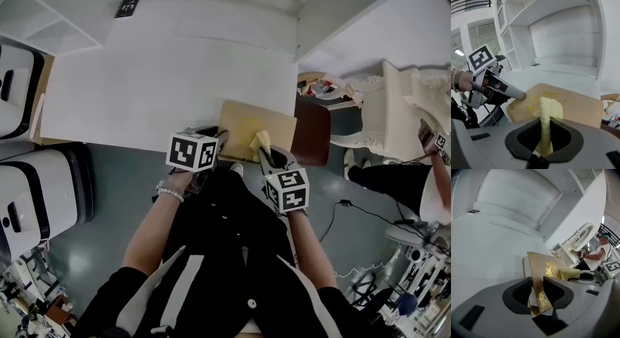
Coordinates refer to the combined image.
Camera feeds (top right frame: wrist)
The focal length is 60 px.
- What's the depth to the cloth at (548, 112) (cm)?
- 9.0 cm.
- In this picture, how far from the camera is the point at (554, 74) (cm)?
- 39.3 cm.
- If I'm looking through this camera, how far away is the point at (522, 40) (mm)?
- 616 mm.
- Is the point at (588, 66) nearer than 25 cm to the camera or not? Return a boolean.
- False
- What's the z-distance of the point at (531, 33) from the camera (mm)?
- 652 mm.
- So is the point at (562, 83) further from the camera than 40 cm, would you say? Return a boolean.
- False
